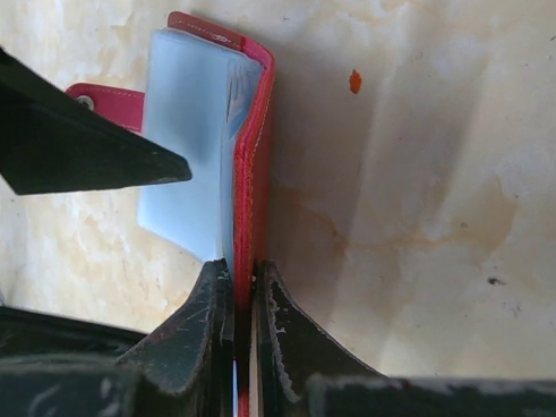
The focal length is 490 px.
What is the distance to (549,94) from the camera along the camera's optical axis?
0.394 ft

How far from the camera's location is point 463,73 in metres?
0.134

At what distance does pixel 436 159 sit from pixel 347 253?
46mm

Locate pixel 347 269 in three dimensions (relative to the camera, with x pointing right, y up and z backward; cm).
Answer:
(2.4, -2.1, -17.2)

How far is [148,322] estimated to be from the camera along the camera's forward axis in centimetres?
28.1

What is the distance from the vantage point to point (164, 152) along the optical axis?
0.192 meters

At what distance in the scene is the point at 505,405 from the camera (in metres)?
0.033

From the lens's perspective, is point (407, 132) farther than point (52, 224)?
No

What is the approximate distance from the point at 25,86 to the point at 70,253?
0.720 feet

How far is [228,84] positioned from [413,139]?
0.075 meters

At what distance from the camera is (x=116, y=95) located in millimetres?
240

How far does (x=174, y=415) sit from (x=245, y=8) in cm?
17.9

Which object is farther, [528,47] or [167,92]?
[167,92]

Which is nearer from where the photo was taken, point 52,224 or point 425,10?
point 425,10

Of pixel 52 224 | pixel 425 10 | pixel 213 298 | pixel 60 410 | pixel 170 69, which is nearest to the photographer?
pixel 60 410

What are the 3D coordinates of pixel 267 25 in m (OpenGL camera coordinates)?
(-0.004, 0.070, -0.185)

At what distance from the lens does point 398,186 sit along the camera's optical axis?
0.153m

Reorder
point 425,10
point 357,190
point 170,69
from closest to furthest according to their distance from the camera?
point 425,10 < point 357,190 < point 170,69

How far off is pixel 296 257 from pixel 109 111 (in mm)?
126

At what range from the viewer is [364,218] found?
0.537ft

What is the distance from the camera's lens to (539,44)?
0.395 ft

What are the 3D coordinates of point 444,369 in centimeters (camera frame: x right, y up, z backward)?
(5.0, -4.9, -14.9)

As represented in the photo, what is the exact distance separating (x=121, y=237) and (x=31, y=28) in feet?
0.639
